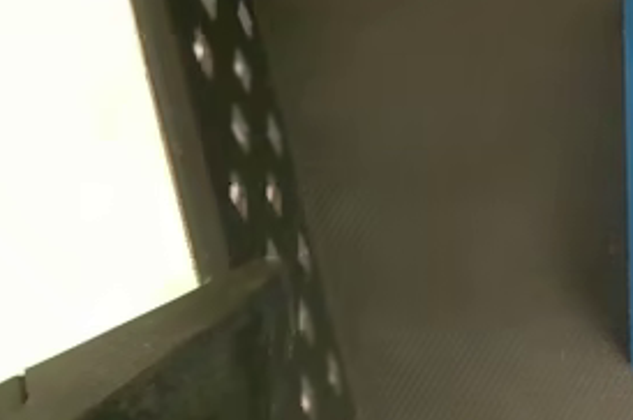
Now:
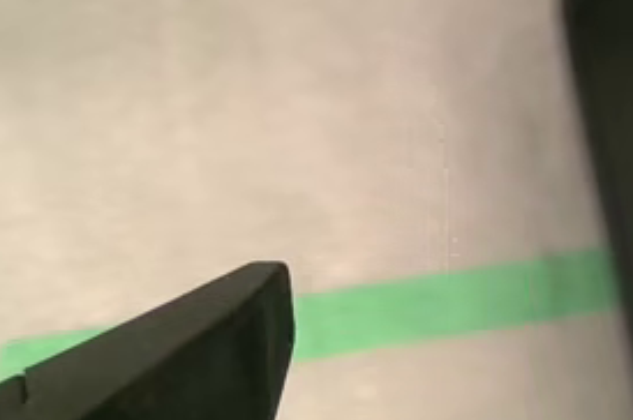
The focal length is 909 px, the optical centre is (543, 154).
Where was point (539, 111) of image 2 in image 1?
hidden
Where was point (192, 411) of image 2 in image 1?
on the gripper
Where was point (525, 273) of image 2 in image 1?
hidden
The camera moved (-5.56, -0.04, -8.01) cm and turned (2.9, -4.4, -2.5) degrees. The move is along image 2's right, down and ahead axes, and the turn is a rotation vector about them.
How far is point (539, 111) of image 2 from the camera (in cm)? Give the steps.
Same point in image 1: hidden, so can't triangulate
Depth ≈ 27.6 cm
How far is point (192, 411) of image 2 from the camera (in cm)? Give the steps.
Same point in image 1: it moves with the camera, so can't triangulate
Depth ≈ 8.2 cm
